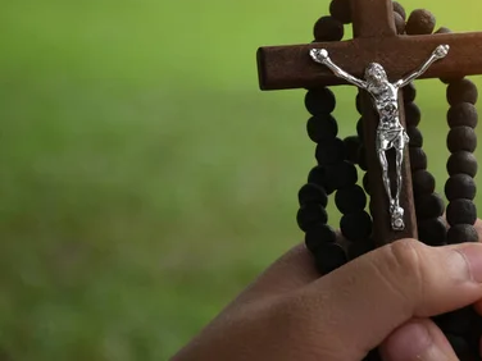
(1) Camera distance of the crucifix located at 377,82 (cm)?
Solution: 40.7 cm
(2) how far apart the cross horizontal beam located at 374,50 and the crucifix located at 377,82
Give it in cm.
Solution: 1.0 cm
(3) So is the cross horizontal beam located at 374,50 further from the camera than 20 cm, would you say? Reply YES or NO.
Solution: YES
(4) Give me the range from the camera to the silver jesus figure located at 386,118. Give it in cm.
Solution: 40.7 cm
